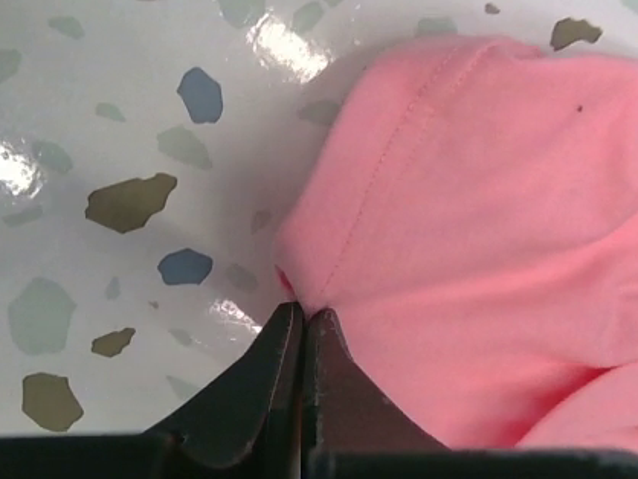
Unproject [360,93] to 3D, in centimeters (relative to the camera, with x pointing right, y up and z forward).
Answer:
(1.2, 4.3, 17.3)

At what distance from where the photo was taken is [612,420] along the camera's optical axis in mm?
232

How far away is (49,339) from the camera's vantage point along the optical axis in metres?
0.178

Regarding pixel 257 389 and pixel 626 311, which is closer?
pixel 257 389

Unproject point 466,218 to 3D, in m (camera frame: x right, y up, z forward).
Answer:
(0.048, 0.007, 0.192)

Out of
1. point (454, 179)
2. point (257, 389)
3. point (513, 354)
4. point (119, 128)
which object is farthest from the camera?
point (513, 354)

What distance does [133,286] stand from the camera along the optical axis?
7.08 inches

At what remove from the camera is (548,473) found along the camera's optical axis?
3.3 cm

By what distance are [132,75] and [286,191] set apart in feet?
0.180

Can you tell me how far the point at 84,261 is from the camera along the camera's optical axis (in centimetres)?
17.5

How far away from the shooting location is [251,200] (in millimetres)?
181

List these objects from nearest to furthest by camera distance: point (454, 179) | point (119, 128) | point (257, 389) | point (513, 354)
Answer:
point (257, 389), point (119, 128), point (454, 179), point (513, 354)

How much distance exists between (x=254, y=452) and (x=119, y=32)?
0.132 m

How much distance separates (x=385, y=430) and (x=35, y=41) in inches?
5.45

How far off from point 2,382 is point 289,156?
10.8 cm

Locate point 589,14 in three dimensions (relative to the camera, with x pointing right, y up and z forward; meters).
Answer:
(0.090, 0.075, 0.191)

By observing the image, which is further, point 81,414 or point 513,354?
point 513,354

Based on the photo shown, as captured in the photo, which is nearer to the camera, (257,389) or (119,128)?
(257,389)

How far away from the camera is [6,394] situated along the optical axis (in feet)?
0.589

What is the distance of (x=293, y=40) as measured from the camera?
0.172 meters

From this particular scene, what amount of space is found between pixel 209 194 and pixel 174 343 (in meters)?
0.049

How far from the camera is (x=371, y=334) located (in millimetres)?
196

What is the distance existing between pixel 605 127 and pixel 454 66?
0.060 m
